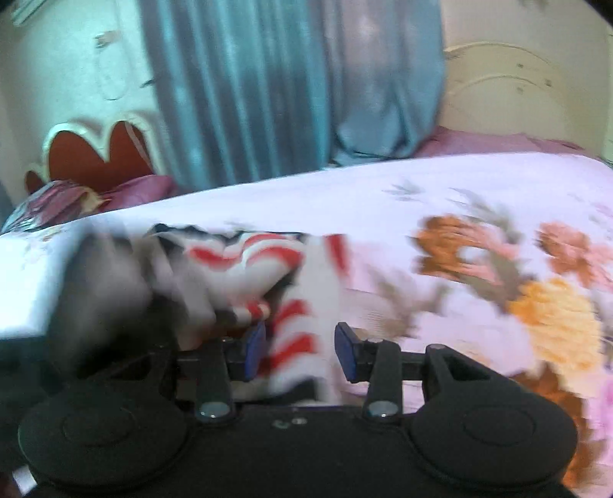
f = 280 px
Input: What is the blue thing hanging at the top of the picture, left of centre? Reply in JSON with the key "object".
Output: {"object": "curtain"}
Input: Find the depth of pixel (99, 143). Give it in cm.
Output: The camera sees pixel (99, 143) at a depth of 128.9 cm.
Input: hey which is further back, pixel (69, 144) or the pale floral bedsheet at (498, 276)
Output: Comparing how far pixel (69, 144) and the pale floral bedsheet at (498, 276) are from the camera, the farther is pixel (69, 144).
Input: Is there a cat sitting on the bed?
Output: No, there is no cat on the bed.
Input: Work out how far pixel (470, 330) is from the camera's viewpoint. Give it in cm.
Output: From the viewpoint of this photo, pixel (470, 330) is 18.8 cm away.
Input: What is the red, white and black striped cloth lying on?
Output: The striped cloth is lying on a bed covered with a floral sheet.
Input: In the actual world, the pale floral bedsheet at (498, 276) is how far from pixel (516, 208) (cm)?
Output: The distance from the pale floral bedsheet at (498, 276) to pixel (516, 208) is 14.3 cm.
